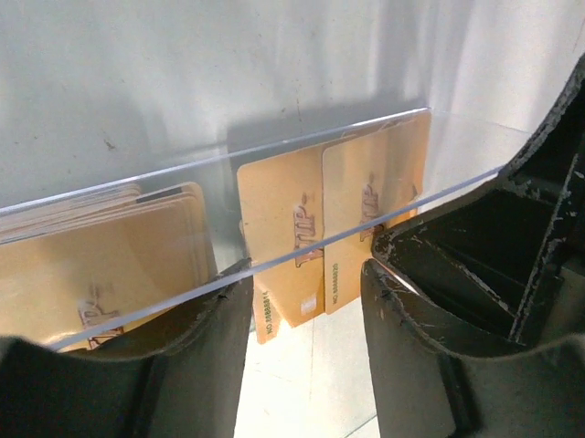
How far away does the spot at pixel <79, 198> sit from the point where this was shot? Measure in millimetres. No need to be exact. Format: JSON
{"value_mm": 116}
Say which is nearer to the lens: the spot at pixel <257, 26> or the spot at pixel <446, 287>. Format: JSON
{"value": "spot at pixel <257, 26>"}
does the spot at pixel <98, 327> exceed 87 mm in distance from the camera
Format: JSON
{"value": true}
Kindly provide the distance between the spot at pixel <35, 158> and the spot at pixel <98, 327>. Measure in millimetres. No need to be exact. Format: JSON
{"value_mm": 54}
